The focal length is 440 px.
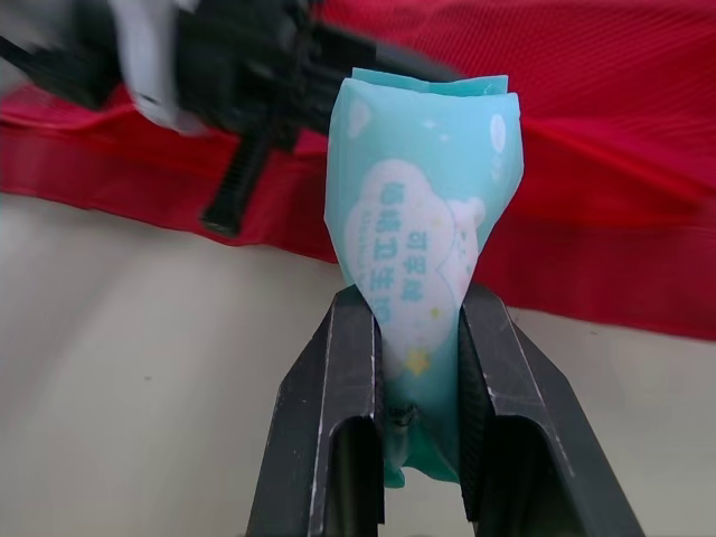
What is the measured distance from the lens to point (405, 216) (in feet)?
0.241

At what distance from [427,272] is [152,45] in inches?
4.56

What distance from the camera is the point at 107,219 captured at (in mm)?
231

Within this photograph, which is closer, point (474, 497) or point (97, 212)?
point (474, 497)

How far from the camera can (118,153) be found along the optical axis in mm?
243

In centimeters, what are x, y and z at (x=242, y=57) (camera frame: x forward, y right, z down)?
(13.3, -3.5, -6.4)

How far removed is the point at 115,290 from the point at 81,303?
0.064 feet

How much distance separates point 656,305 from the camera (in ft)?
0.507

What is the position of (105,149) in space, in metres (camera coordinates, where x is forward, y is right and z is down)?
(0.246, -0.142, -0.066)

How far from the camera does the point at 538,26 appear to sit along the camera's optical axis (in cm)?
19.4

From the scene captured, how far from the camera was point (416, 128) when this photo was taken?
0.078m

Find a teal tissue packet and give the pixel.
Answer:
(424, 239)

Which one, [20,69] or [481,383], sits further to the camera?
[20,69]

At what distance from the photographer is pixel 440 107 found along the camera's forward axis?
81mm

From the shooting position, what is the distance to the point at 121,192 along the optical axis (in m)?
0.231

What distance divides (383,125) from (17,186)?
0.889 feet

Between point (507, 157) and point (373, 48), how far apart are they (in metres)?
0.084

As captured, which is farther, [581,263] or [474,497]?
[581,263]
